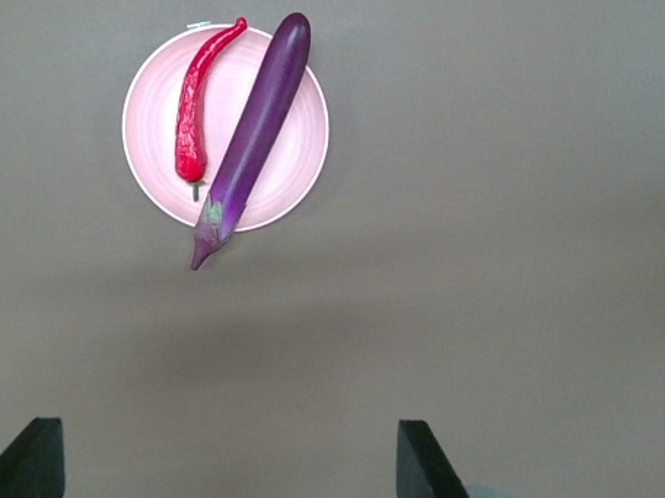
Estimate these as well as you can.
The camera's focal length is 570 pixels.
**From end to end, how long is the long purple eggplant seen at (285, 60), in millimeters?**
248 mm

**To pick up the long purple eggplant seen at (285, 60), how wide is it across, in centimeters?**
3.7 cm

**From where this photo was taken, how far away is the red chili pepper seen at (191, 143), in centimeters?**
53.5 cm

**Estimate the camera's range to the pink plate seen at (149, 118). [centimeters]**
54.9 cm

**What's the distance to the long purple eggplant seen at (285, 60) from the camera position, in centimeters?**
50.0 cm

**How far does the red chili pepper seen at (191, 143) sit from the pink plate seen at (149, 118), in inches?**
2.1 in

